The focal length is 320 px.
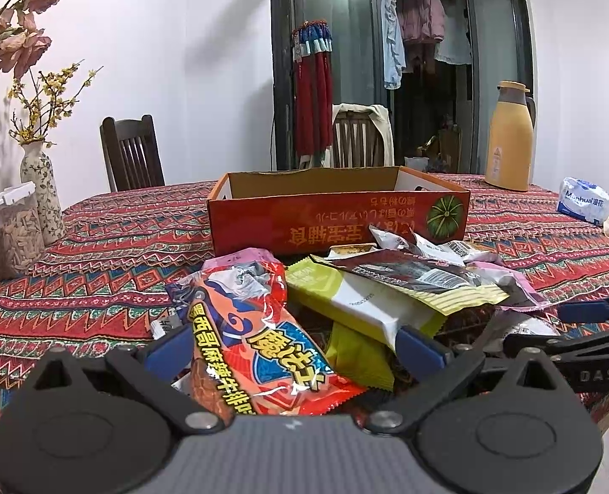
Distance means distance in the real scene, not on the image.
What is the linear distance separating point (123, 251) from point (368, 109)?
1.69 m

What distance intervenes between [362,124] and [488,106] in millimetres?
1351

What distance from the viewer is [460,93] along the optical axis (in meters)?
3.44

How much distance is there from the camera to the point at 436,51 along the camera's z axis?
2588mm

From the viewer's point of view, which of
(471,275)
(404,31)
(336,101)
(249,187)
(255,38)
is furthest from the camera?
(404,31)

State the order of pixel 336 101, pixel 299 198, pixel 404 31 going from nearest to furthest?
pixel 299 198 < pixel 336 101 < pixel 404 31

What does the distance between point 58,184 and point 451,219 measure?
84.7 cm

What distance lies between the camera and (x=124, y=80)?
3.065 feet

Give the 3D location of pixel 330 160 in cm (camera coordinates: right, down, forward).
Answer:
(15.0, -50.2, 179.0)

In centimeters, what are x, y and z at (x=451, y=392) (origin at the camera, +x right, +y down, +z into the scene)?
(3.8, 3.7, 6.9)

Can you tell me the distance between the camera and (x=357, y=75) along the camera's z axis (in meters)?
2.04

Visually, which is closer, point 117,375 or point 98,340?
point 117,375

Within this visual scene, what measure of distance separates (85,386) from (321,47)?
1.79 meters

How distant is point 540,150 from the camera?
7.397 ft

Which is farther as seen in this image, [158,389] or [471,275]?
[471,275]

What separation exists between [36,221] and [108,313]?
28.7cm

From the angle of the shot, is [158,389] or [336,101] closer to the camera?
[158,389]

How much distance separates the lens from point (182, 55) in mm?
1660

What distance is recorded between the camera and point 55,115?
1.373 feet

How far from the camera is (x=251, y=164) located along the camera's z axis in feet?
6.76

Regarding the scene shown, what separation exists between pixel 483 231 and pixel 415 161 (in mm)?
3703

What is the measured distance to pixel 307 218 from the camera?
351 mm

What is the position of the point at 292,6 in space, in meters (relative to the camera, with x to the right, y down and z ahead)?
(-0.067, -1.673, 1.725)
